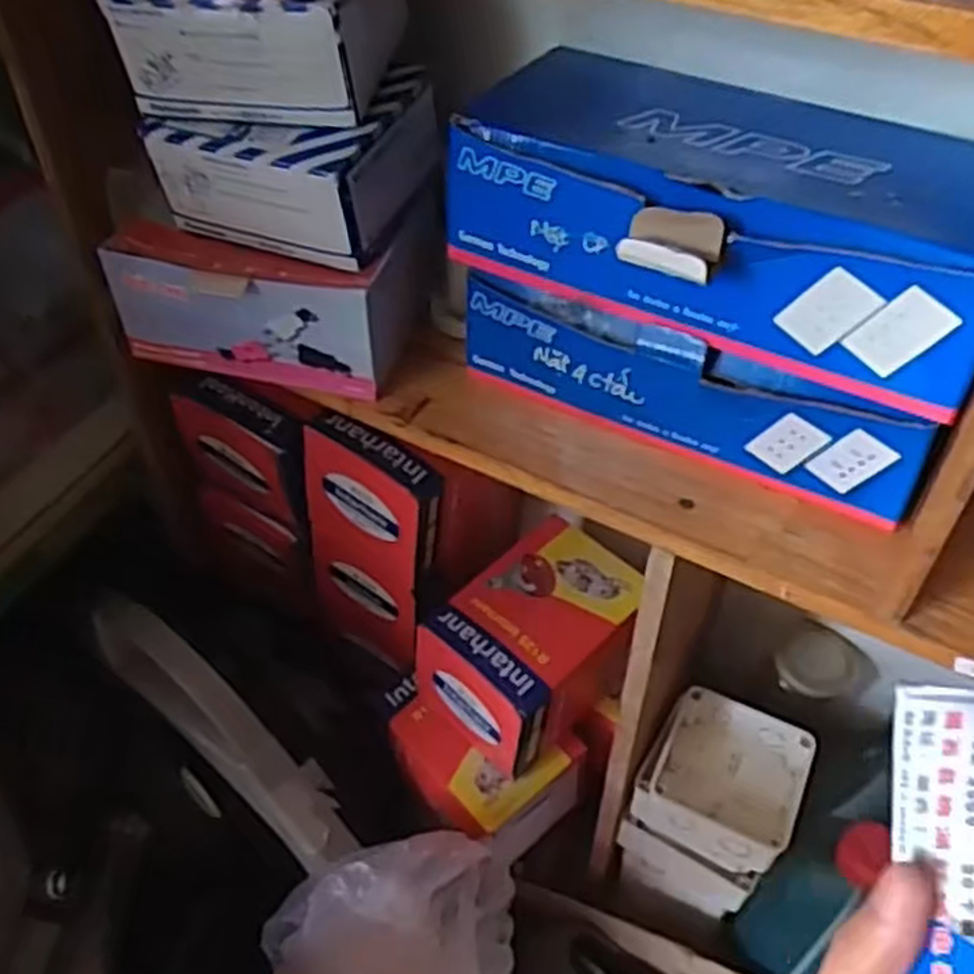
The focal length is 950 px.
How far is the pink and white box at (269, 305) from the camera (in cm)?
64.8
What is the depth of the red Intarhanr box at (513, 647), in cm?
81.2
